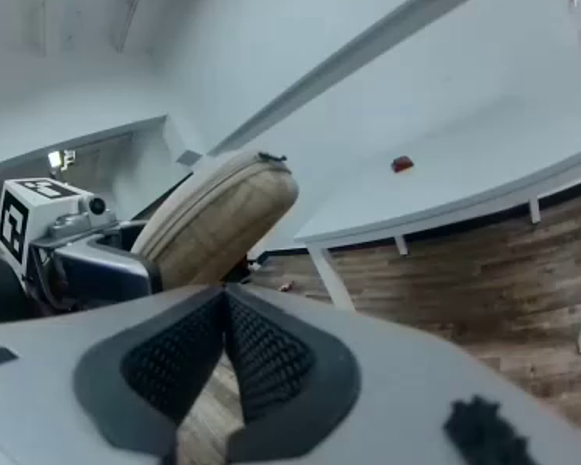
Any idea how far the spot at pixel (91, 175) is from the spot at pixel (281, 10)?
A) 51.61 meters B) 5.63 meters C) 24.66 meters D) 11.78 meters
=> B) 5.63 meters
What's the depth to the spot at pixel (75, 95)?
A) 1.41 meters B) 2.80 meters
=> A) 1.41 meters
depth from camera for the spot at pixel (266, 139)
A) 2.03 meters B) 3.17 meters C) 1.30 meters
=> A) 2.03 meters
